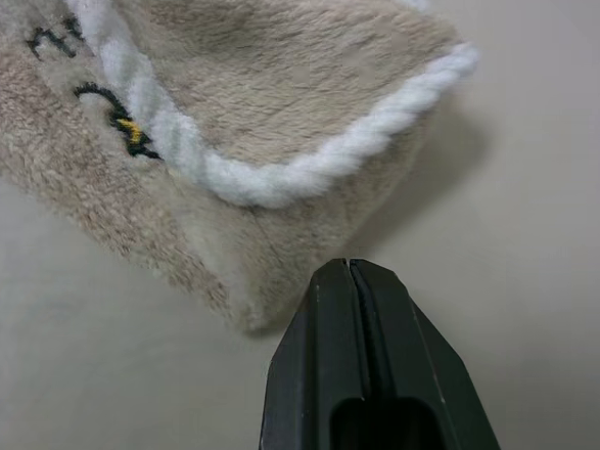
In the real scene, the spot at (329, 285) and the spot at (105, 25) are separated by 7.7 centimetres, point to point.
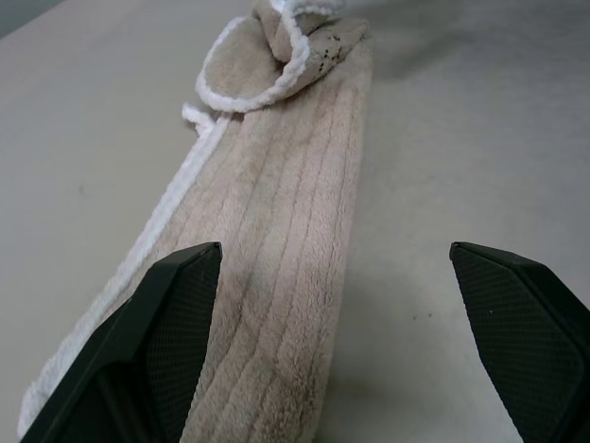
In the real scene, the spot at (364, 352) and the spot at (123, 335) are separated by 9.9 centimetres, point to point.
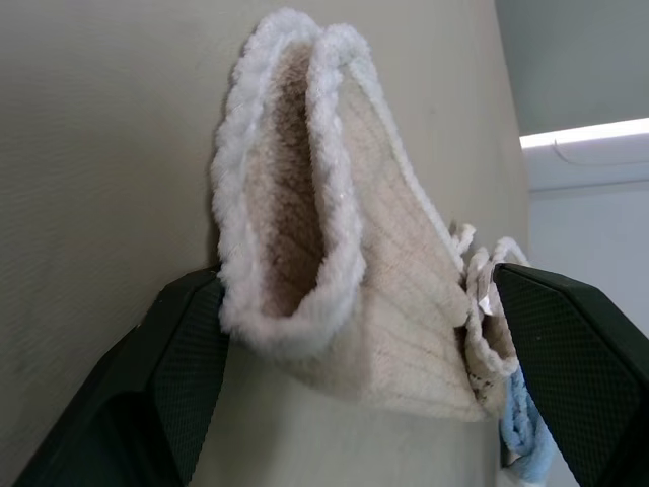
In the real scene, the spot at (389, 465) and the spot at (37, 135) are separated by 17.1 centimetres, point to point.
